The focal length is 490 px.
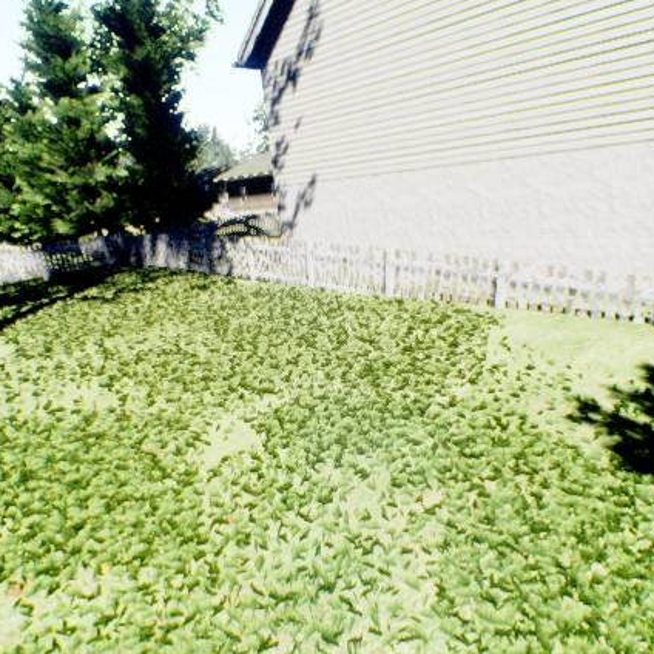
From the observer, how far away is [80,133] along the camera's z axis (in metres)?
27.6

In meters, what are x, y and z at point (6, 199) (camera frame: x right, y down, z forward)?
(-22.31, -8.76, 34.51)

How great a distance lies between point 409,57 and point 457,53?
117 centimetres

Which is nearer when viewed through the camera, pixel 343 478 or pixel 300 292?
pixel 343 478

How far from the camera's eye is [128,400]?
6.55 m

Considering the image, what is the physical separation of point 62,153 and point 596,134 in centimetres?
2756

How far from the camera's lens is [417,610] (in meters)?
3.11

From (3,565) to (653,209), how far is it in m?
10.5

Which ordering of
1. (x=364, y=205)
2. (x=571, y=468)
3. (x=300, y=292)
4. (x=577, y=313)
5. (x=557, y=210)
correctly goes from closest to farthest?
(x=571, y=468)
(x=577, y=313)
(x=557, y=210)
(x=300, y=292)
(x=364, y=205)

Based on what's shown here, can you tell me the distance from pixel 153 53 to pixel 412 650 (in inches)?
1095

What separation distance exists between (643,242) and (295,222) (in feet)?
29.8

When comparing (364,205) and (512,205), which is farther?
(364,205)

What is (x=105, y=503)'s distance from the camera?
422 cm

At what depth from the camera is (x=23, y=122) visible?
102ft

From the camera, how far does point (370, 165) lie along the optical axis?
12761mm

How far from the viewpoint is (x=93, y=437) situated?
17.9 feet

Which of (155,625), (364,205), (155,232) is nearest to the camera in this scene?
(155,625)

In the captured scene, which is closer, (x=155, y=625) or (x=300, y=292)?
(x=155, y=625)

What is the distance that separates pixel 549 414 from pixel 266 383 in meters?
3.53

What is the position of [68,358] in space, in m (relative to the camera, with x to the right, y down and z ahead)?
(-4.61, 0.58, 8.67)

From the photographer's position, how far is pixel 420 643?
289cm

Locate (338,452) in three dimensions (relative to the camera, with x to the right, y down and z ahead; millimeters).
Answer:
(109, 1249, 4793)

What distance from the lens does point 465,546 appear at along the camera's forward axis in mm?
3427
